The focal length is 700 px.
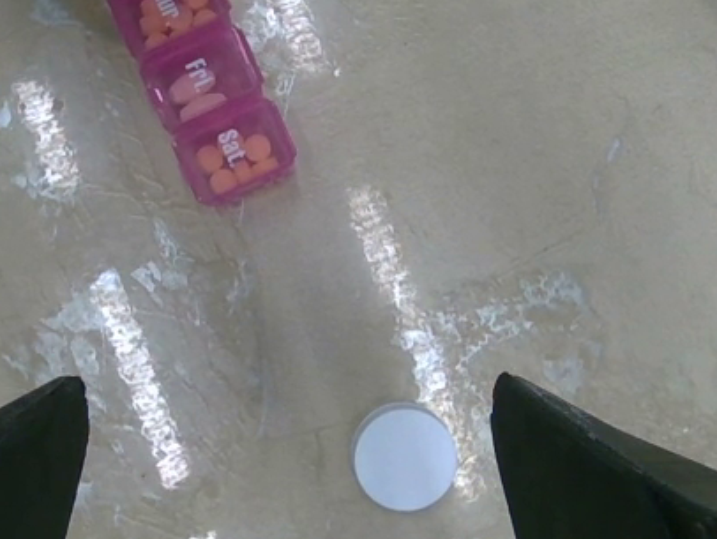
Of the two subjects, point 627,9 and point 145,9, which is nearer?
point 145,9

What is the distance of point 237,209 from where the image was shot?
0.267 meters

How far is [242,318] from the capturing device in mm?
266

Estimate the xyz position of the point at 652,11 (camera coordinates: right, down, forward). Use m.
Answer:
(0.112, -0.099, 0.281)

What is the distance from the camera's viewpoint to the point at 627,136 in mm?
279

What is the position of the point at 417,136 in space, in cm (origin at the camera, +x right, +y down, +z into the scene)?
(2.2, -5.1, 27.3)

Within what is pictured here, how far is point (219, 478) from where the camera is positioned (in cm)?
26.3

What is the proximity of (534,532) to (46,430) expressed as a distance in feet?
0.292

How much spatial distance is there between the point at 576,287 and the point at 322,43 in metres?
0.136

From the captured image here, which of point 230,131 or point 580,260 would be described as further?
point 580,260

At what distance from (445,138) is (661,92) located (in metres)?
0.085

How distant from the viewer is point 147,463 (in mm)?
261

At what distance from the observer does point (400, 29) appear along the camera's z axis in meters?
0.274

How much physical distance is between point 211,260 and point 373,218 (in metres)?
0.065

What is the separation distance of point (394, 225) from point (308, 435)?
0.088 meters

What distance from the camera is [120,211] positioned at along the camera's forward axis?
26.4 centimetres

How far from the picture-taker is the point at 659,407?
0.908 feet

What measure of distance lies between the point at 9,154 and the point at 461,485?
21.8 centimetres

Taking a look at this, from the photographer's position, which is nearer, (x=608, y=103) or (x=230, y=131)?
(x=230, y=131)

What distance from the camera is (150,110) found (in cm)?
26.6

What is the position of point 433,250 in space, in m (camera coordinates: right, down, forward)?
(0.028, -0.007, 0.272)
